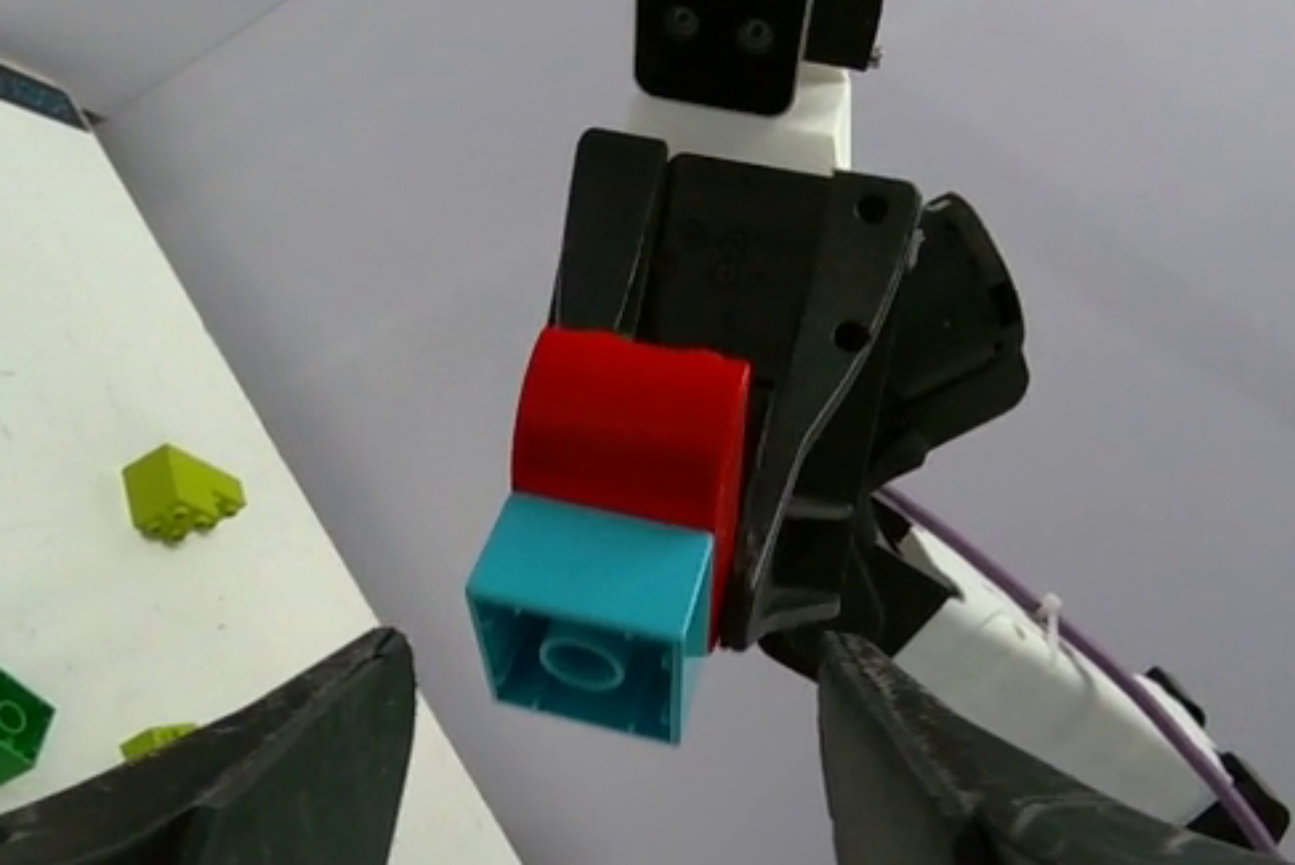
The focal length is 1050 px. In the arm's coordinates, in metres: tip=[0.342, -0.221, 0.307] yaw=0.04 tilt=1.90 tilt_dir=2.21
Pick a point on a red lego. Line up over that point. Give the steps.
Red lego: at (631, 432)
Spot straight below the gripper: (612, 651)
Offset right in the image ≈ -0.025 m
Offset up in the image ≈ 0.005 m
Image right, in the arm's axes = (cos(yaw), sin(yaw)) = (cos(0.04), sin(0.04)) = (0.999, 0.040)
Image up, in the arm's axes = (-sin(yaw), cos(yaw)) = (-0.040, 0.999)
Move = offset right · image right + offset up · image up = -0.025 · (0.999, 0.040) + 0.005 · (-0.040, 0.999) = (-0.025, 0.004) m
Target = tip + move = (0.342, -0.221) + (-0.025, 0.004) = (0.317, -0.217) m
Length of the move = √((-0.025)² + 0.004²) = 0.025 m
Lined up to begin with (within 0.02 m)? 0.025 ≥ 0.02, so no
